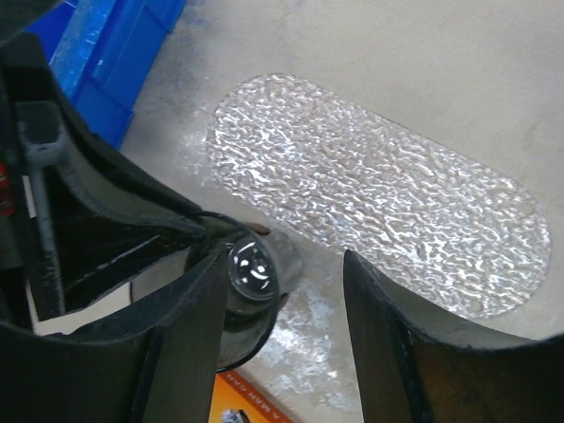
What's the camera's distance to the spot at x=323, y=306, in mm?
301 millimetres.
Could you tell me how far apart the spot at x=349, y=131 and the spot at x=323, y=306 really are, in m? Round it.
0.15 metres.
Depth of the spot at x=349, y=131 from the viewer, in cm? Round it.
31 centimetres.
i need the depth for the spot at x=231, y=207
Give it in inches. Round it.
13 inches.
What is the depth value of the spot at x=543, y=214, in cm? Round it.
28 centimetres.
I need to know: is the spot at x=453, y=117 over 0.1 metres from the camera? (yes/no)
Yes.
